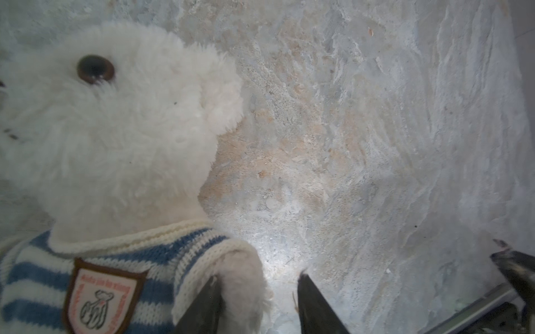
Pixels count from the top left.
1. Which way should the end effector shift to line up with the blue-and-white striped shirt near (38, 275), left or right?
To grasp the blue-and-white striped shirt near (38, 275), the jaws have to slide left.
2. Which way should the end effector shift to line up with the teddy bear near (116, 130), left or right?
To grasp the teddy bear near (116, 130), the jaws have to slide left.
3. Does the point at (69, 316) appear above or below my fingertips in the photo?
In the photo, the point at (69, 316) is below the fingertips.
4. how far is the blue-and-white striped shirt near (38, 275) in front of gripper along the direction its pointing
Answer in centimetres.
Depth-wise, along the approach, the blue-and-white striped shirt near (38, 275) lies in front of the fingers by 1.3 cm.
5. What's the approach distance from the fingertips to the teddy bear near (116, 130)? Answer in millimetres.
The gripper's remaining advance to be level with the teddy bear near (116, 130) is 54 mm.
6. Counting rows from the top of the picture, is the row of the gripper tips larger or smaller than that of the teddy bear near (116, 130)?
The row number is larger for the gripper tips.
